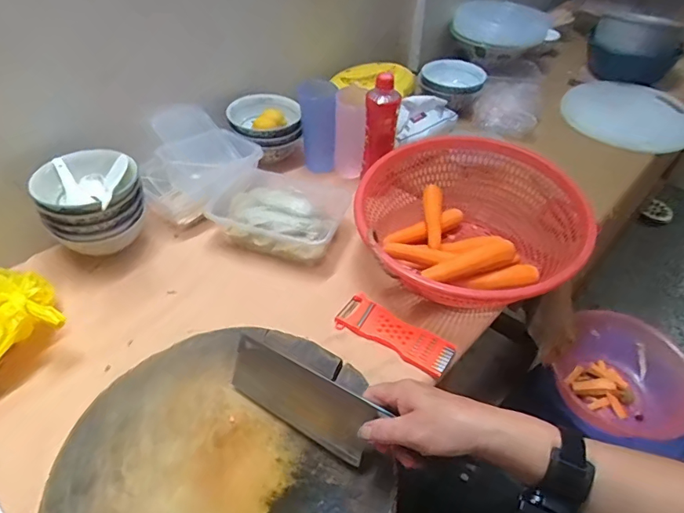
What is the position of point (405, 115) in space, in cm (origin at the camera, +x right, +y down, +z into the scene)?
(12.7, -28.0, 95.4)

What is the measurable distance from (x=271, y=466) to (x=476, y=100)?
980mm

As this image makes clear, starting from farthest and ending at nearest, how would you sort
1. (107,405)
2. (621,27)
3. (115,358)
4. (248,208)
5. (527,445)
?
(621,27), (248,208), (115,358), (107,405), (527,445)

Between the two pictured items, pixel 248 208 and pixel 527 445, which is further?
pixel 248 208

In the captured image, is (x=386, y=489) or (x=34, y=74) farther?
(x=34, y=74)

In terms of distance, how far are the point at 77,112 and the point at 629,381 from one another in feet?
3.892

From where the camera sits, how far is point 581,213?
32.78 inches

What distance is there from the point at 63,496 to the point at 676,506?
0.565 meters

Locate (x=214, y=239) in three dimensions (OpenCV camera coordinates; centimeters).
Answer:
(-21.8, -2.9, 82.0)

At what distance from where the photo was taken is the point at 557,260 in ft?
2.703

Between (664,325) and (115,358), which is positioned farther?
(664,325)

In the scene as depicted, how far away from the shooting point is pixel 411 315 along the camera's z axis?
75.0 cm

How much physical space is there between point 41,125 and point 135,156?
0.174m

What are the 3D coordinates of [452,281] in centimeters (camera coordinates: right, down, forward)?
(16.1, 3.7, 70.0)

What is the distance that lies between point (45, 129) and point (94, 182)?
27.5 centimetres

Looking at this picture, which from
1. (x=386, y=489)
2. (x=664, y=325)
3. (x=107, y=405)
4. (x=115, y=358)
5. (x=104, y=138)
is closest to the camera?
(x=386, y=489)

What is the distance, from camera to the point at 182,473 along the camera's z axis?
0.517m

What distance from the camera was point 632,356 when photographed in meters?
0.950

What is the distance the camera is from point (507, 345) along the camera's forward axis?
5.137ft

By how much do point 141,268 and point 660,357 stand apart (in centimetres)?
97.7

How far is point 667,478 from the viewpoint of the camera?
1.293 ft

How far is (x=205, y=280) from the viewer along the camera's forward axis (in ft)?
2.470

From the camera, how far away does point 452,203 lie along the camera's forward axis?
0.890 metres
